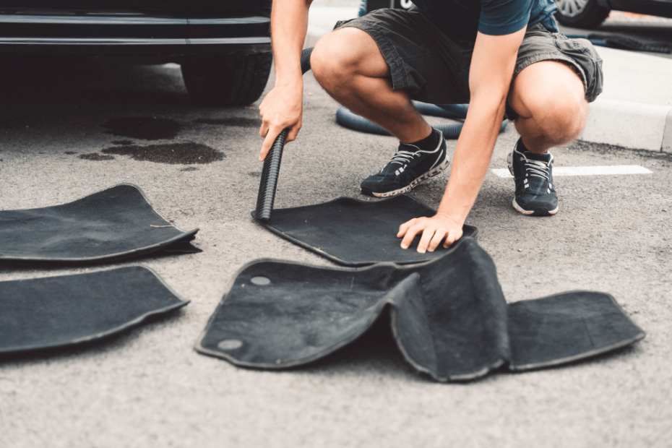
object width the black sneaker at (407, 170): 0.1 m
